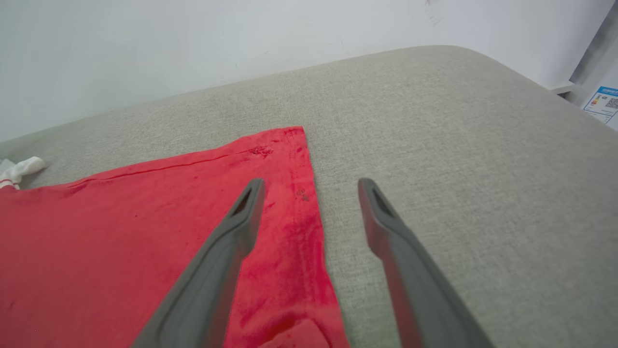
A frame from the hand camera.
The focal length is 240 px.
Looking through the camera, point (315, 260) is about 6 inches away.
distance from point (553, 16) to point (438, 229) is roughly 30 inches
The depth at point (442, 200) is 6 inches.
Point (516, 175) lies at roughly 7 inches from the camera.
The depth at point (438, 229) is 6 inches.
From the camera's viewpoint, the farther of point (553, 16) and point (184, 206) is point (553, 16).
